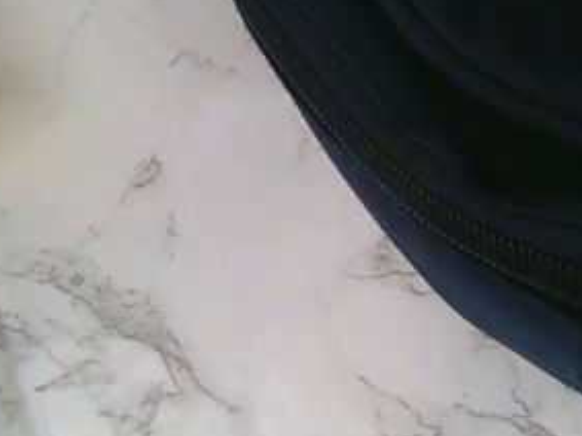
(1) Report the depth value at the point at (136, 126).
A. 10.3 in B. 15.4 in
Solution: A.
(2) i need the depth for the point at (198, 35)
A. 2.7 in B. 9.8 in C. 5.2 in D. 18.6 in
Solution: B.
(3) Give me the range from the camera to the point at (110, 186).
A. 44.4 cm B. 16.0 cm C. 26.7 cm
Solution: C.
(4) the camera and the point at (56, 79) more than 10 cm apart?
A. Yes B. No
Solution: A.
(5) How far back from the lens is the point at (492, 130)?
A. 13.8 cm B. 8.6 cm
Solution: A.
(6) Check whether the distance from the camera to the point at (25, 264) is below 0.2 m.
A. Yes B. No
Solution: B.
